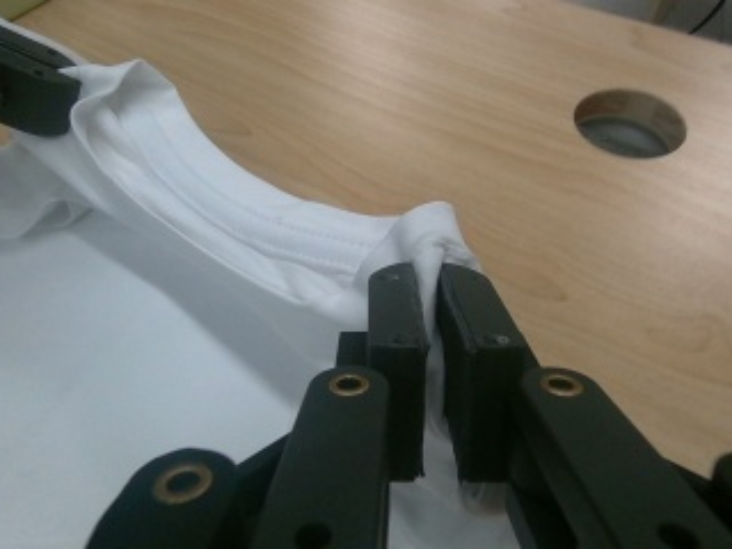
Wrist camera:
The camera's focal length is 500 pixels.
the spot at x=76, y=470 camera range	16.0cm
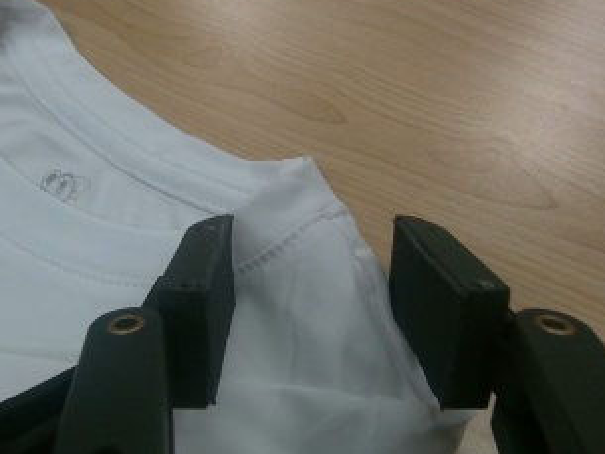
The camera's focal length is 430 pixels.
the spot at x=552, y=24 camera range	17.3cm
